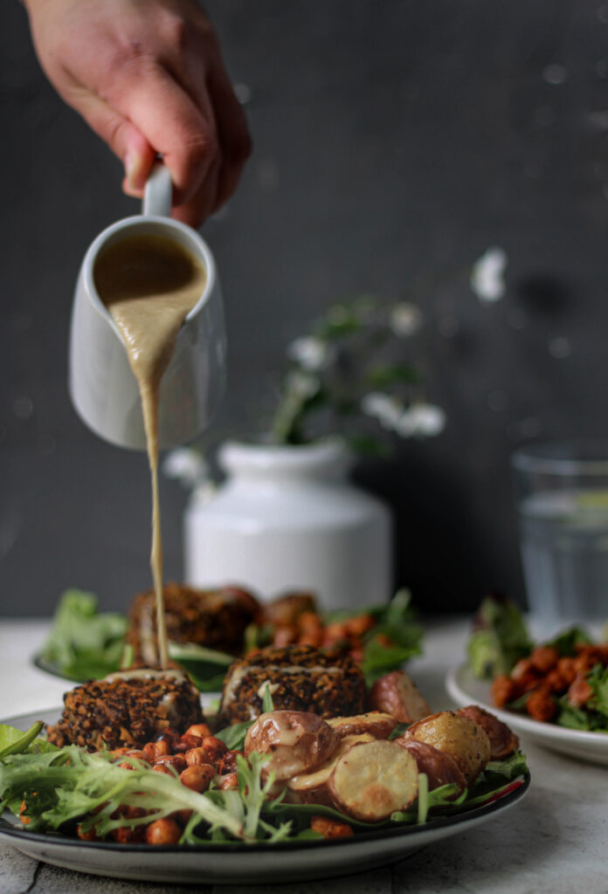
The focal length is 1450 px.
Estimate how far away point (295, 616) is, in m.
0.95
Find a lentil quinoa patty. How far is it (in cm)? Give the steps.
Pixel: (127, 709)
Endpoints: (46, 729), (198, 695)
Span in the image = sqrt((198 - 46)^2 + (729 - 695)^2) = 156 px
Actual span ≈ 6.9 cm
Distance from the camera = focal length * actual span / span in the image = 1450 * 6.9 / 156 = 64.1 cm
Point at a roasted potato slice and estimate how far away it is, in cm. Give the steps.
Pixel: (291, 742)
Endpoints: (245, 740), (337, 744)
Span in the image = sqrt((337 - 245)^2 + (744 - 740)^2) = 92 px
Actual span ≈ 3.8 cm
Distance from the camera = focal length * actual span / span in the image = 1450 * 3.8 / 92 = 59.9 cm
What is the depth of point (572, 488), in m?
1.01
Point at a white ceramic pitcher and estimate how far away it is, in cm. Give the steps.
Pixel: (109, 354)
Endpoints: (141, 448), (157, 163)
Span in the image = sqrt((157 - 141)^2 + (448 - 163)^2) = 285 px
Actual span ≈ 14.4 cm
Distance from the camera = focal length * actual span / span in the image = 1450 * 14.4 / 285 = 73.3 cm
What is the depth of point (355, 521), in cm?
105.7
